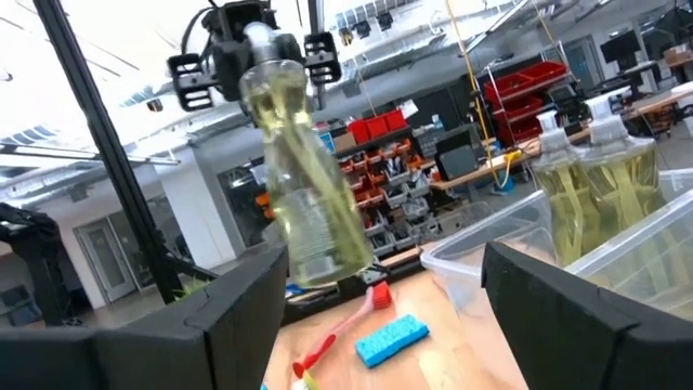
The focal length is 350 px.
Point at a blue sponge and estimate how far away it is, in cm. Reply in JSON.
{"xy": [405, 330], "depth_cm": 51.8}
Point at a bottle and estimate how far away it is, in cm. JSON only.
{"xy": [311, 196], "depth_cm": 29.0}
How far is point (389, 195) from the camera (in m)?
2.462
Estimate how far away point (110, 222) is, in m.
5.199
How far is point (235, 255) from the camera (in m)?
5.579
